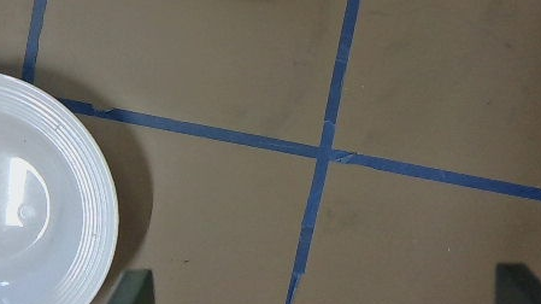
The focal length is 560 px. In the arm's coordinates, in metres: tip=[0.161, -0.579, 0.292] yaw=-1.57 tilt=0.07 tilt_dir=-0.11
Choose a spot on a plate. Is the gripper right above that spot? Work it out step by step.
Plate: at (5, 215)
Where the gripper would land: (293, 140)
Gap right in the picture ≈ -0.233 m
Gap up in the picture ≈ -0.055 m
Picture right, in the arm's axes = (cos(yaw), sin(yaw)) = (cos(-1.57), sin(-1.57)) = (0.001, -1.000)
Picture up, in the arm's axes = (-sin(yaw), cos(yaw)) = (1.000, 0.001)
Move = gap right × picture right + gap up × picture up = -0.233 × (0.001, -1.000) + (-0.055) × (1.000, 0.001) = (-0.055, 0.233) m
Goal = tip + move = (0.161, -0.579) + (-0.055, 0.233) = (0.106, -0.346) m
Length of the move = √((-0.055)² + 0.233²) = 0.239 m
Lined up (within 0.02 m)? 0.239 ≥ 0.02, so no
